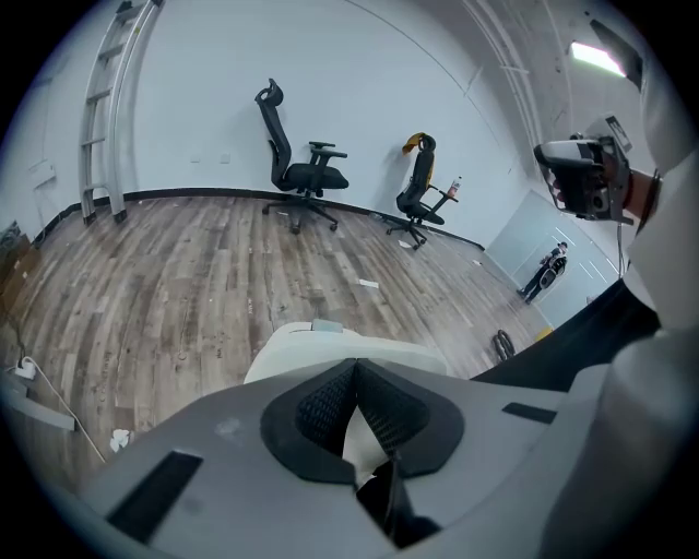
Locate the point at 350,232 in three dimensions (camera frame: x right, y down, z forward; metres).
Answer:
(-0.031, -0.463, 1.587)

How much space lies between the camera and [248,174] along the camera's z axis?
1238 millimetres

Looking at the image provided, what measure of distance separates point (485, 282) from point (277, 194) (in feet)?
10.11

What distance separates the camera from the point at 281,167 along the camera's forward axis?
3.316 ft

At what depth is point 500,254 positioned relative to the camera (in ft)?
12.58

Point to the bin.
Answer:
[327, 344]

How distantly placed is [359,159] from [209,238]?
1.59 m

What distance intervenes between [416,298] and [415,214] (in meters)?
1.09

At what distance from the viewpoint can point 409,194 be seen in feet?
5.47

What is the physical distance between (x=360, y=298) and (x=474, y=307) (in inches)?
51.34

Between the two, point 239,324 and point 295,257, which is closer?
point 239,324

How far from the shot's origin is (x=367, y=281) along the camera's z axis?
1.14 metres

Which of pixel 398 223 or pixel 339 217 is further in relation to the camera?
pixel 398 223

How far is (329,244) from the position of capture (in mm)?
1300

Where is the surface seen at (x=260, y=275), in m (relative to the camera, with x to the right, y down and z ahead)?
(-0.508, -0.018, 0.836)

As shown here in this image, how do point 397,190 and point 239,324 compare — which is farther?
point 397,190

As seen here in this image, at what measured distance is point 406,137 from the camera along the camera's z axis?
1494 mm

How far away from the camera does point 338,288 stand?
98.3cm
